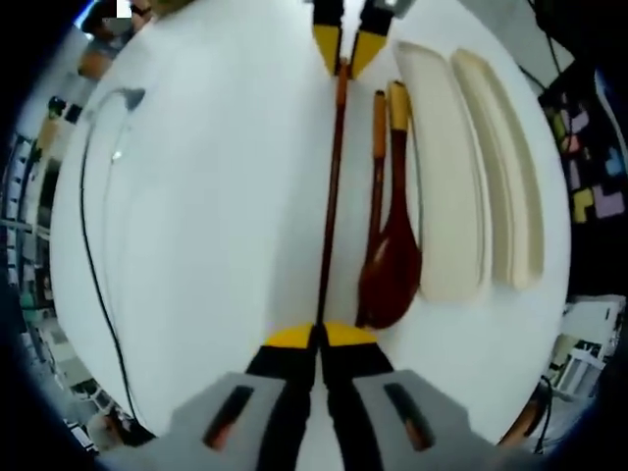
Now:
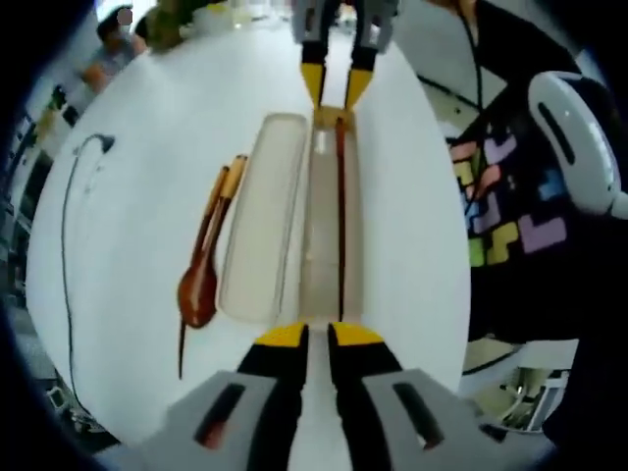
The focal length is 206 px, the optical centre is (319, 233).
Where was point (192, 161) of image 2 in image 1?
[311, 84]
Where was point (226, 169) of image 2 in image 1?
[381, 94]
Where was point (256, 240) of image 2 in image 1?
[451, 193]
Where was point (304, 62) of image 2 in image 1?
moved
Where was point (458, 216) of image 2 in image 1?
[561, 179]
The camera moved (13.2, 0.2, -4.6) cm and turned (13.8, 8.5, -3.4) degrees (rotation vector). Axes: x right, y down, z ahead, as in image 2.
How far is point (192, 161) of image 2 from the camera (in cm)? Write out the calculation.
Same point in image 1: (311, 84)
Lens distortion: too large to triangulate
Depth by eye ≈ 20.4 cm
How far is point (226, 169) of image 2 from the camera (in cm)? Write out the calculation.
Same point in image 1: (381, 94)
Lens distortion: too large to triangulate
Depth by eye ≈ 19.7 cm
